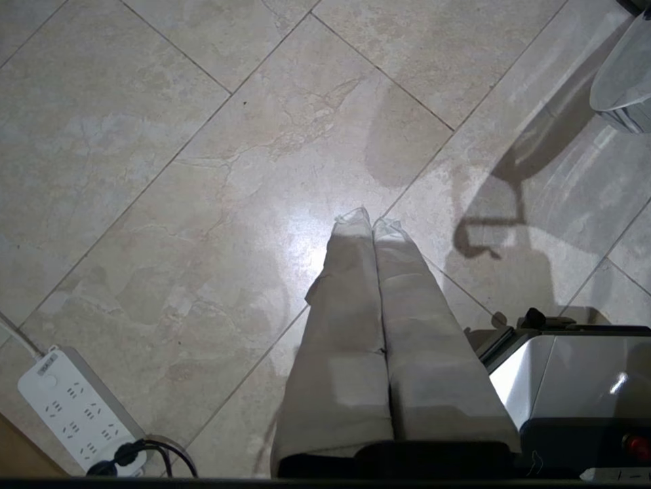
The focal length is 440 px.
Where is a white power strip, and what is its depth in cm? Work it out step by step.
Position in the image: (75, 408)
Endpoints: (39, 360), (115, 453)
Apparent span = √((115 - 39)² + (453 - 360)²) = 120 px
True span ≈ 19.2 cm
Distance from the camera = focal length × true span / apparent span = 440 × 19.2 / 120 = 70.4 cm
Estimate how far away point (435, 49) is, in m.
0.778
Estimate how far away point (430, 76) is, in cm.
77.3
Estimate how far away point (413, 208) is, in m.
0.752
